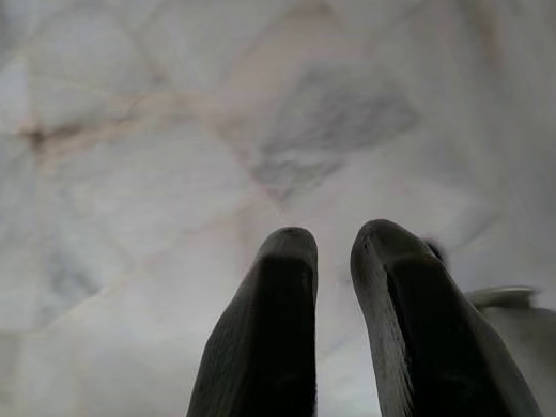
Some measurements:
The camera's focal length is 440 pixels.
Distance, the spot at pixel (117, 136) to the spot at pixel (140, 26)?
A) 7.9 centimetres
B) 19.6 centimetres
C) 12.4 centimetres
D) 5.0 centimetres
B) 19.6 centimetres
The spot at pixel (192, 412) nearer to the lens than the spot at pixel (71, 3)?
A) No
B) Yes
B) Yes
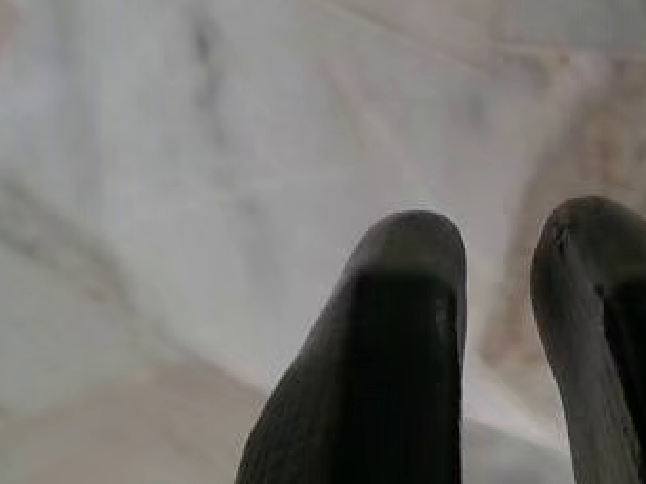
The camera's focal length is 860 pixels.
Distance, the spot at pixel (314, 3) to the spot at pixel (318, 43), in centimeters?
3.3 centimetres
The spot at pixel (318, 43) nearer to the lens than the spot at pixel (72, 440)?
A) No
B) Yes
B) Yes
